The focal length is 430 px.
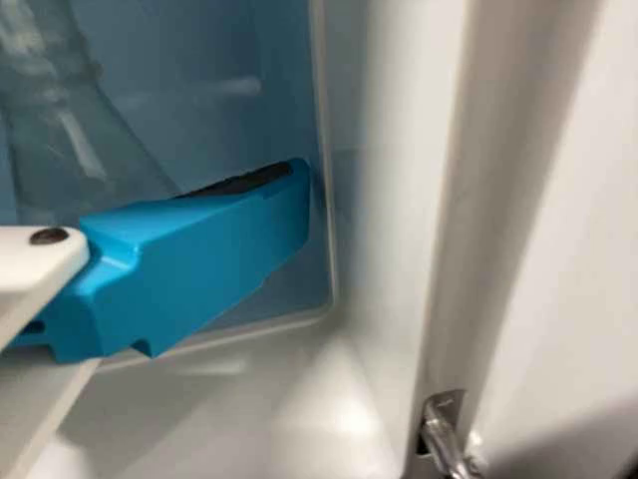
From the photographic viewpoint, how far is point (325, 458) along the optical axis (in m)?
0.15

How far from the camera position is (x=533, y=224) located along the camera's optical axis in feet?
0.27

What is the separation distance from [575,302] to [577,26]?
4.5cm

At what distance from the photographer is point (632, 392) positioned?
0.237 feet

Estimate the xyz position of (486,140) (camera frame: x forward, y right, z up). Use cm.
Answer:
(7.3, 2.9, 1.7)

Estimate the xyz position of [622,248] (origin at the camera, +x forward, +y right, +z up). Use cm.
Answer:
(6.6, 4.7, -0.1)

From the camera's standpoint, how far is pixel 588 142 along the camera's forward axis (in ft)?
0.22

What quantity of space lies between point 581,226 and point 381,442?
11.2 centimetres

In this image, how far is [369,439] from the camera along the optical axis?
0.15 meters

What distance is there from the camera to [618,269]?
6.8 cm

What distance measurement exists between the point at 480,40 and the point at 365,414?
0.443ft

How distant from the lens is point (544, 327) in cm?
7.9

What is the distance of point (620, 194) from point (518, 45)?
0.03 metres

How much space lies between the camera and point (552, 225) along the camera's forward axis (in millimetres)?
78
